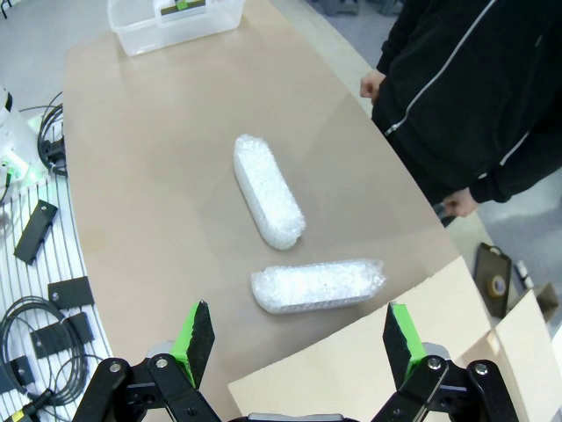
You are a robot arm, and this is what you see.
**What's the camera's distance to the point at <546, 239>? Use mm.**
around 1639 mm

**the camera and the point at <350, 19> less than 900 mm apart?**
no

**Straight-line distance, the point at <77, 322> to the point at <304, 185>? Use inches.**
around 20.2 in

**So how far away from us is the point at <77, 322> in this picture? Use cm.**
around 51.8 cm

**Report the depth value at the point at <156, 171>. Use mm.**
around 518 mm

